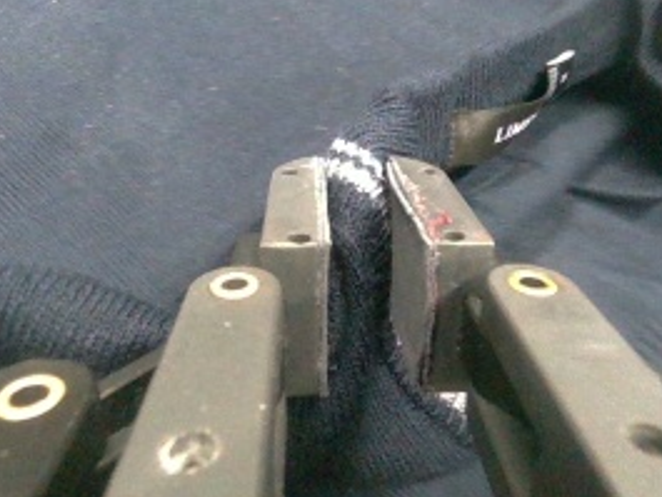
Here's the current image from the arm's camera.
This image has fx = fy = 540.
Estimate depth: the spot at pixel (276, 133).
(a) 484mm
(b) 295mm
(c) 110mm
(d) 180mm
Answer:
(d)
Check whether the spot at pixel (3, 158) lies at a greater depth than the spot at pixel (131, 335).
(a) Yes
(b) No
Answer:
(a)
Straight-line distance, the spot at pixel (276, 41) to the spot at pixel (480, 246)?
(a) 153mm
(b) 85mm
Answer:
(a)
